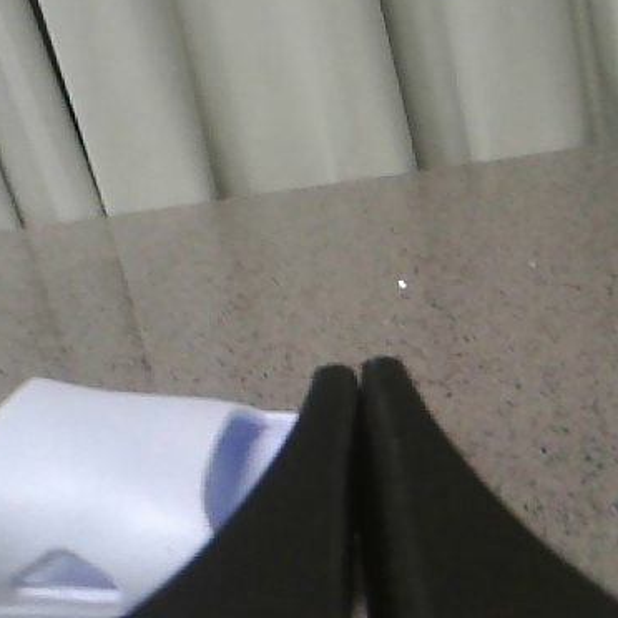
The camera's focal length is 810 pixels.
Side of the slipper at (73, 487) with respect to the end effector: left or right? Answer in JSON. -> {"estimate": "left"}
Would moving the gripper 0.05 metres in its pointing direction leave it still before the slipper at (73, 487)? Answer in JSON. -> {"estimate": true}
